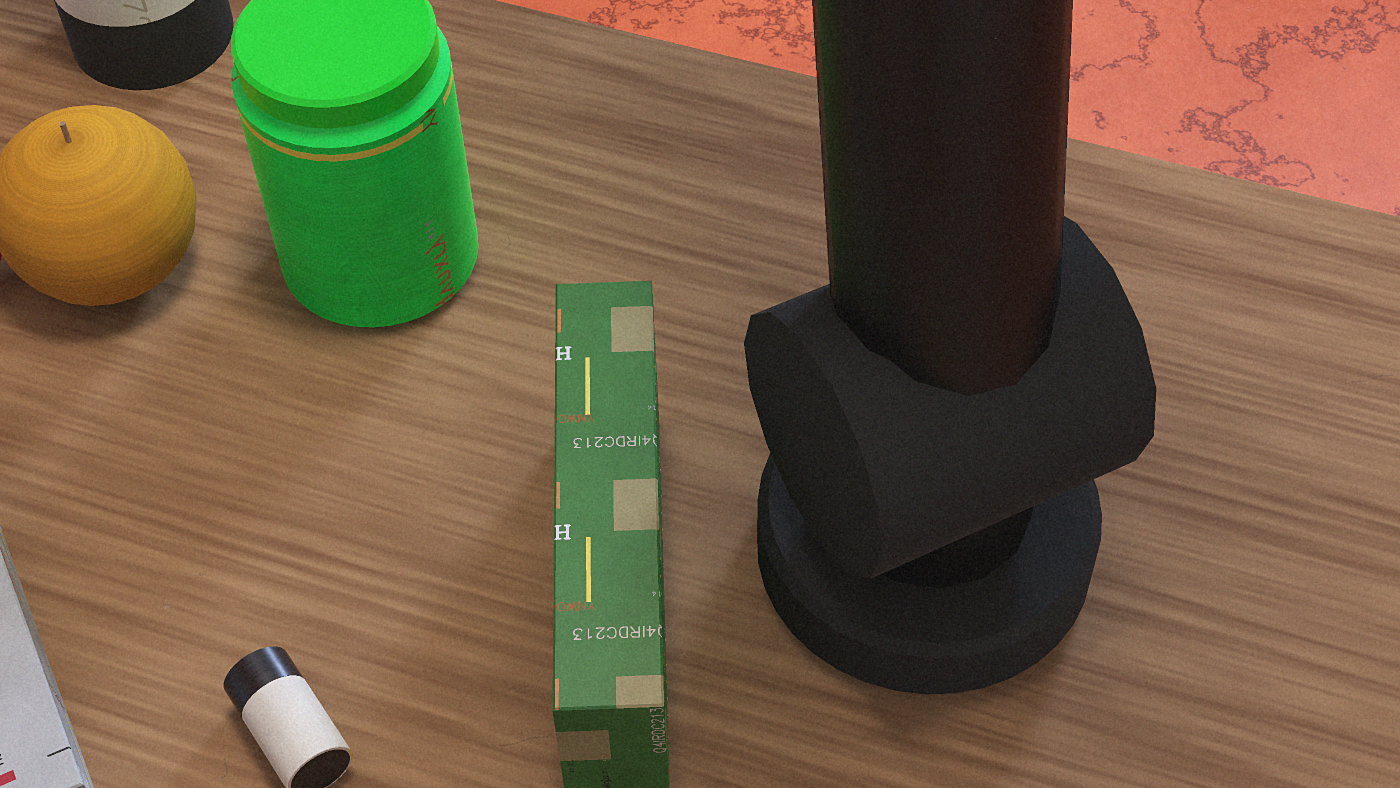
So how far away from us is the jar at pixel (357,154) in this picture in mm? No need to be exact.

779

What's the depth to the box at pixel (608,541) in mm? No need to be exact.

698

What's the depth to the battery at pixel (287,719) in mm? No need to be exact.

731

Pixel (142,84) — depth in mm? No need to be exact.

952

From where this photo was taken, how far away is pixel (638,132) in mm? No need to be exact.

934

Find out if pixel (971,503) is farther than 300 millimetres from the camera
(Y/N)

Y

